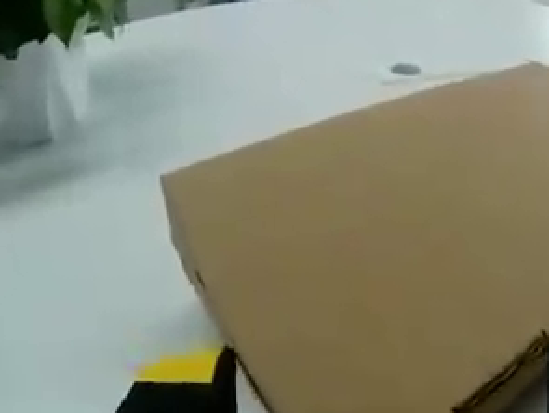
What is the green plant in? A white pot.
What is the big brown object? It is a cardboard box.
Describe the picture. A brown cardboard box sits on a white table, with a potted plant behind it and a black and yellow gripper tip at the bottom edge.
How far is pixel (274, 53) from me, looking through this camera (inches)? 22.0 inches.
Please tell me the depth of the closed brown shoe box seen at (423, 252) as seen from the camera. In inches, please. 5.1 inches.
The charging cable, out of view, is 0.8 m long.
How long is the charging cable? 0.8 m
